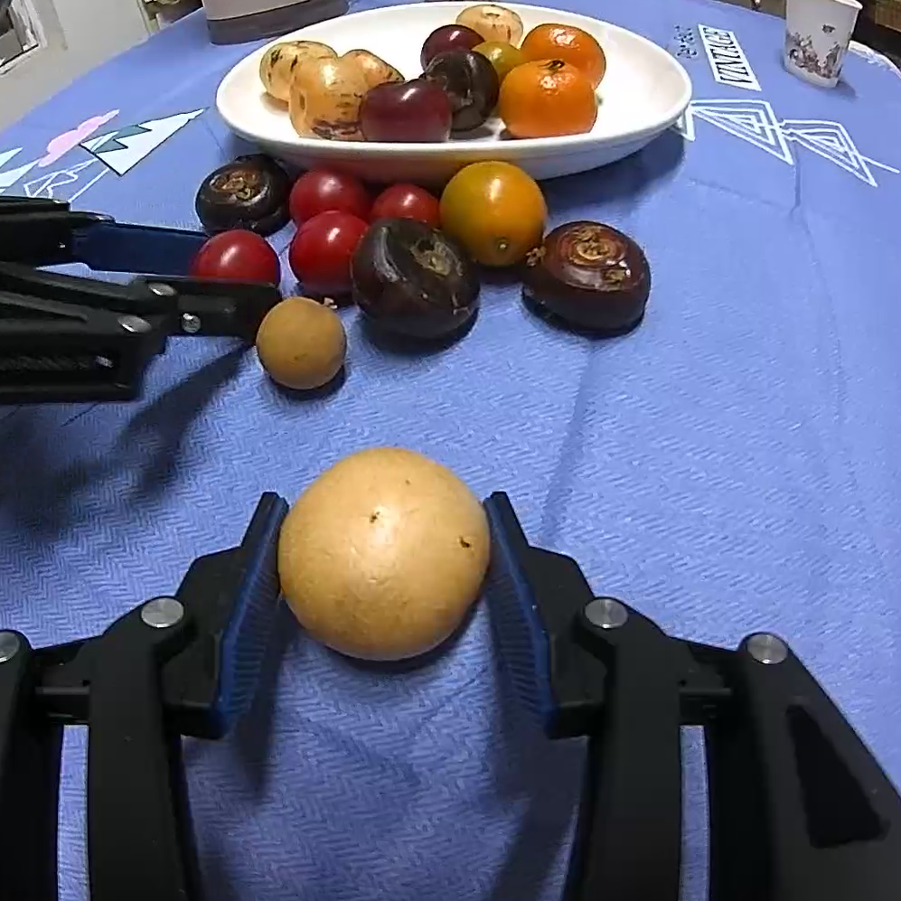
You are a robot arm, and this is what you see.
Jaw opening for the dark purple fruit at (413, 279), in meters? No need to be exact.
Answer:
0.04 m
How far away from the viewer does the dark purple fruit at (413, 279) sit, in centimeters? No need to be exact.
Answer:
16 cm
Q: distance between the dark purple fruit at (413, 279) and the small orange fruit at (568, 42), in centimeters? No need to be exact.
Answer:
18 cm
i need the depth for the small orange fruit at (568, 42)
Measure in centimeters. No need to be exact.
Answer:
24 cm
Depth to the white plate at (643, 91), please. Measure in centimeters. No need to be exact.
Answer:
26 cm
